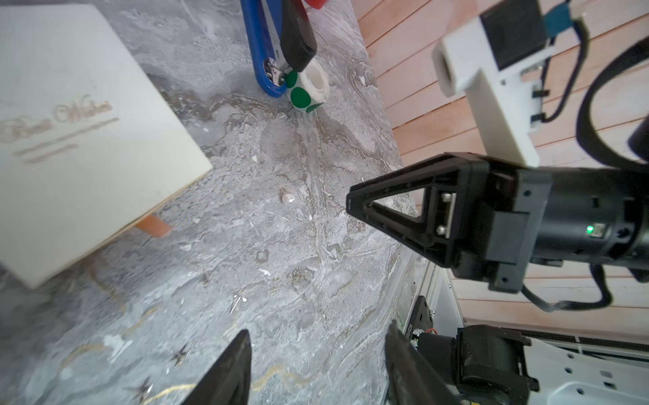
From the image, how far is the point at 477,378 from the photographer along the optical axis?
0.945ft

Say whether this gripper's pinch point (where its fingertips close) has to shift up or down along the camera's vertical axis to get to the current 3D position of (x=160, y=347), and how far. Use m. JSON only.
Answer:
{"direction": "down", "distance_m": 0.031}

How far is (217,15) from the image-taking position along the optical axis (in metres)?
0.211

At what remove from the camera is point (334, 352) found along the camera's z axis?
0.255m

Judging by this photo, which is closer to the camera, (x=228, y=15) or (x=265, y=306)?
(x=265, y=306)

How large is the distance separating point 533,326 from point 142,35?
89.1 centimetres

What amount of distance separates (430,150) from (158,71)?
537 millimetres

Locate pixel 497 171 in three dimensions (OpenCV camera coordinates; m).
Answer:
(0.104, -0.019, 0.132)

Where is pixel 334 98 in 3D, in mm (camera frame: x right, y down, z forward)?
(24, -152, 340)

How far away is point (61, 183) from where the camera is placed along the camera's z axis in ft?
0.320

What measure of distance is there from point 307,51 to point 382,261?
0.966ft

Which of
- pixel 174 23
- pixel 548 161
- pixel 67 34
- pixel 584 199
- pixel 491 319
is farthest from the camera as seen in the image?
pixel 491 319

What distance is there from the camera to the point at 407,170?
0.161 meters

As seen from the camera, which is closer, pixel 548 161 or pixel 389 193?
pixel 389 193

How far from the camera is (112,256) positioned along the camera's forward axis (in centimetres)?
13.2

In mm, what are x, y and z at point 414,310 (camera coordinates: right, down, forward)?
(181, 182, 426)

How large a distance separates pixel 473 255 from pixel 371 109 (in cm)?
35.9

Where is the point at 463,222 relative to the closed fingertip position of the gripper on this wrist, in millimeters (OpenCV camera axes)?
(91, -41, 47)

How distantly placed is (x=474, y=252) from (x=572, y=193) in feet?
0.207

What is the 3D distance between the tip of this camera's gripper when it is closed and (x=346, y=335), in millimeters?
207

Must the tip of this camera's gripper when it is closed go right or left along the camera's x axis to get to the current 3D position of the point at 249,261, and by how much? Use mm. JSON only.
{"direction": "left", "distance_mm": 59}

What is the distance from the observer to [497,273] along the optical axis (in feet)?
0.424

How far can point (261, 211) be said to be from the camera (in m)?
0.212

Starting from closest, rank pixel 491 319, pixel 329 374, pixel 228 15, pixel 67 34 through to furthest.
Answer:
pixel 67 34 → pixel 228 15 → pixel 329 374 → pixel 491 319

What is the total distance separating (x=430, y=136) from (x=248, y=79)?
44.9 cm

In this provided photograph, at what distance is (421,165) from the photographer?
0.517 feet
